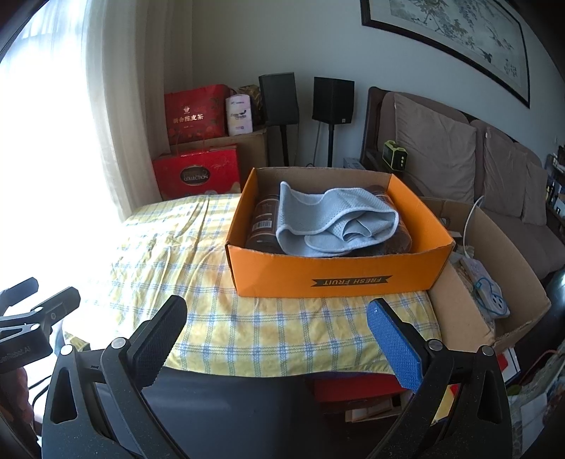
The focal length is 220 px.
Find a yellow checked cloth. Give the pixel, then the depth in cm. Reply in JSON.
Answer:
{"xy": [197, 254], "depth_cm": 35.6}

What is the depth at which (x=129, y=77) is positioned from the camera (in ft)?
1.269

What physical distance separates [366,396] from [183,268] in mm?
358

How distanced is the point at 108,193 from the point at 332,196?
1.720 feet

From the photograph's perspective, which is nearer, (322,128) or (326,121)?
(326,121)

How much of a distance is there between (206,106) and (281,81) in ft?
0.986

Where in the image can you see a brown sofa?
(476,170)

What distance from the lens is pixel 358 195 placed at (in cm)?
34.0

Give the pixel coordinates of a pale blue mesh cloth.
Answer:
[332, 222]

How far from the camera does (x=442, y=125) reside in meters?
0.721

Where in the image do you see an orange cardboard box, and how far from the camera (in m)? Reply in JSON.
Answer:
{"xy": [338, 279], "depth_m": 0.239}

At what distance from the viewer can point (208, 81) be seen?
852 millimetres

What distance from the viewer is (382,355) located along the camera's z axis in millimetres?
210

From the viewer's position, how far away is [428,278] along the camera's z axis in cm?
25.1

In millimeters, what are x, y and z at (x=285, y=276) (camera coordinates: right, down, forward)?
(9, 46, 240)

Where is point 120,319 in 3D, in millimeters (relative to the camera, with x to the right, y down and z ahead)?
(-230, 125, 241)

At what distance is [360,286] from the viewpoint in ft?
0.830

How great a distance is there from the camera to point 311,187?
436 millimetres

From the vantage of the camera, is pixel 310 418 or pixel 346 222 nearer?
pixel 310 418

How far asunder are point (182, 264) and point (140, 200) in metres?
0.357

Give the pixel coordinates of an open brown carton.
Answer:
(491,282)
